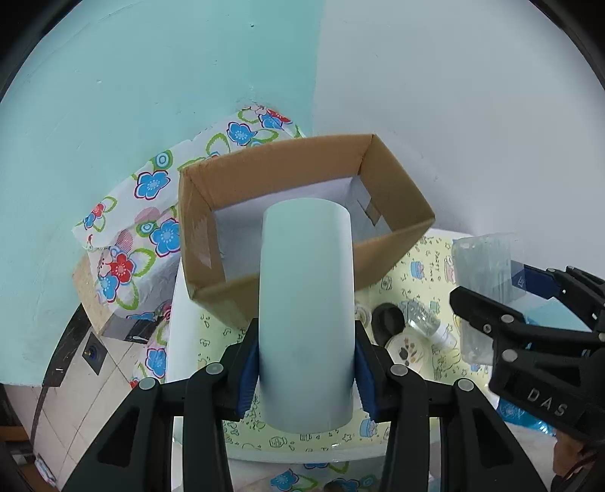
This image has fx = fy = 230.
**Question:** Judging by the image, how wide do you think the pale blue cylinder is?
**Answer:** I'd estimate 4.3 centimeters.

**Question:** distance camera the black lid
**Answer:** The depth is 30.0 centimeters.

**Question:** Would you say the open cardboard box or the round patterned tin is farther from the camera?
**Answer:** I think the round patterned tin.

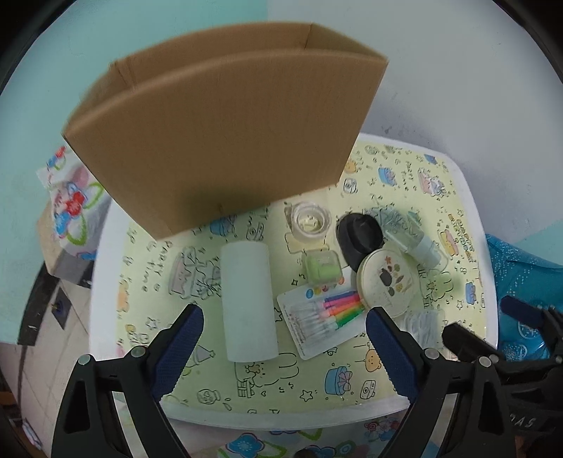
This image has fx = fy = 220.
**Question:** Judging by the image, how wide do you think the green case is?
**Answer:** I'd estimate 3.4 centimeters.

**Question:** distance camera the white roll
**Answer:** The depth is 17.4 centimeters.

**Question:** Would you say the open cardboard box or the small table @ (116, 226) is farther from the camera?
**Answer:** I think the small table.

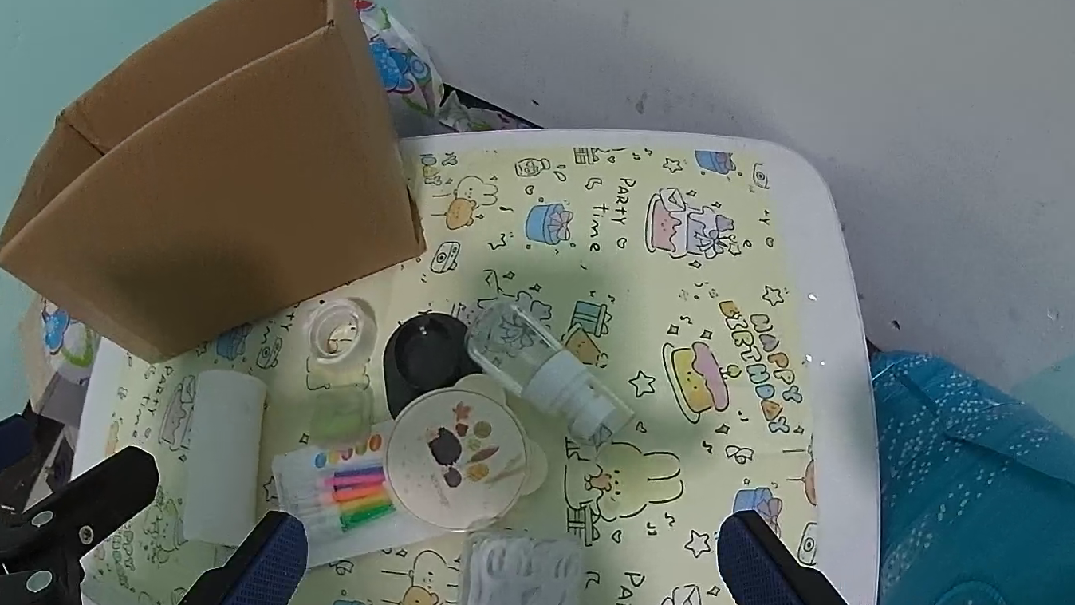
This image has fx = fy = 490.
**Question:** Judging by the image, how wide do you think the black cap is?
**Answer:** I'd estimate 5.2 centimeters.

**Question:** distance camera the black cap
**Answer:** The depth is 27.1 centimeters.

